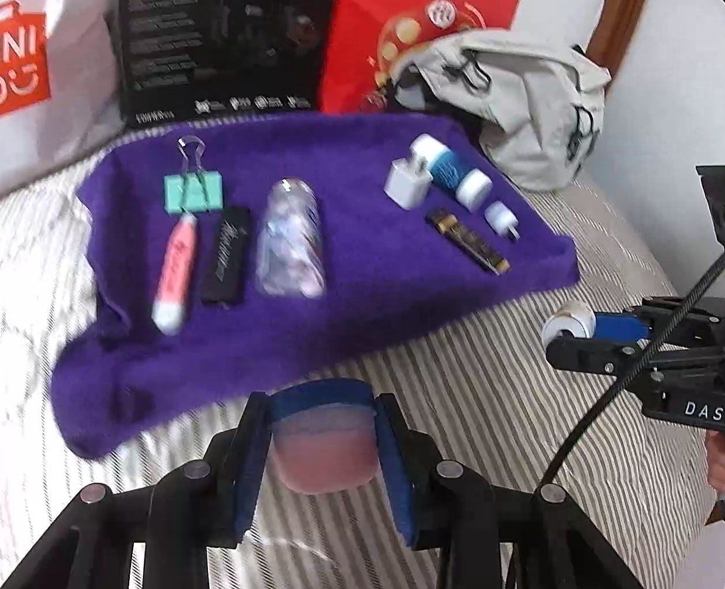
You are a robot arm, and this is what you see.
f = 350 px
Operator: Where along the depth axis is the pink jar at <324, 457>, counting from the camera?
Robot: 0.103 meters
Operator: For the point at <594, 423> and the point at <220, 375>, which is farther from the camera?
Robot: the point at <594, 423>
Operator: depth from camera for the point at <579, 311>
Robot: 0.172 meters
